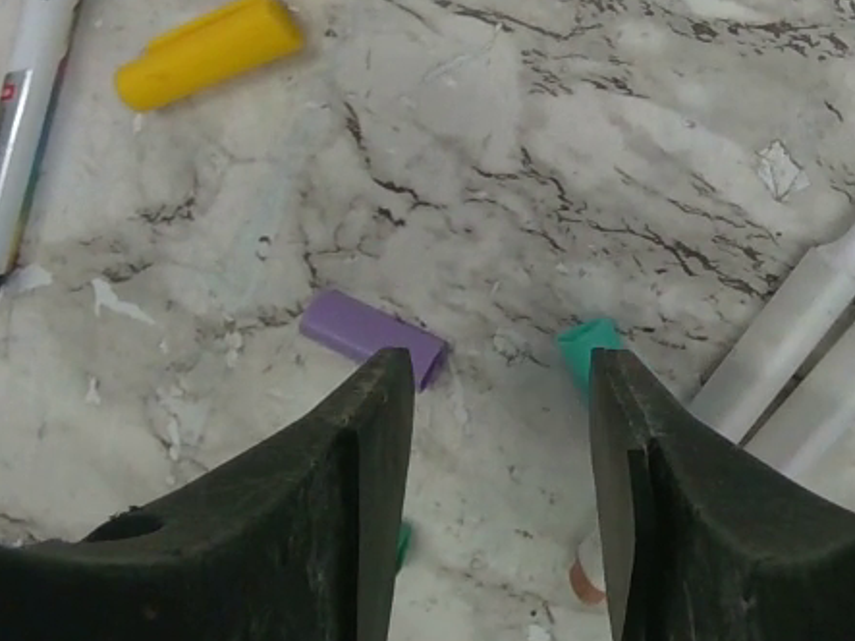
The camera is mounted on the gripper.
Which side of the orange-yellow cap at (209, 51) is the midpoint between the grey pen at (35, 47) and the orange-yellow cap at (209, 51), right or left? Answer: left
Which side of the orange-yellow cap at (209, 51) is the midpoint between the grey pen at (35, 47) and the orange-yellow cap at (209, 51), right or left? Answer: left
